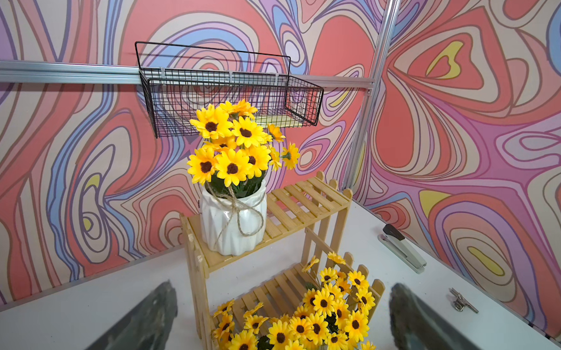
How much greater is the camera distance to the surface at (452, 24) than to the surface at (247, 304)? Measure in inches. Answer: 4.7
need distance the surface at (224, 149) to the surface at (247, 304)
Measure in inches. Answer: 16.5
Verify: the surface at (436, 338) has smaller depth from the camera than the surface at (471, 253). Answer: yes
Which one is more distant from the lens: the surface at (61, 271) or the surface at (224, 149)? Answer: surface at (61, 271)
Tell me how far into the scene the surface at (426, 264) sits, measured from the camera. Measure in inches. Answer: 26.7
